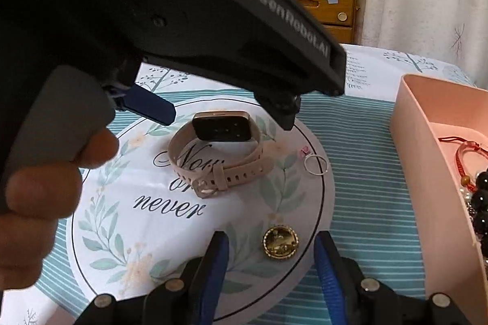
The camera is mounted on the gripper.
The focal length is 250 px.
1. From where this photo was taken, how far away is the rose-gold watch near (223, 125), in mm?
174 millimeters, roughly.
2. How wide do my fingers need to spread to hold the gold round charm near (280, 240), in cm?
Something like 2 centimeters.
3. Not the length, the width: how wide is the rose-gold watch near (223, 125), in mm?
65 millimeters, roughly.
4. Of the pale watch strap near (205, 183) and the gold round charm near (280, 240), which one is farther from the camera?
The pale watch strap is further away.
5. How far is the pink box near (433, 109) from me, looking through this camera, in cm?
It's roughly 18 centimeters from the lens.
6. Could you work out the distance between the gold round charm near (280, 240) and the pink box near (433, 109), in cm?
I get 17 centimeters.
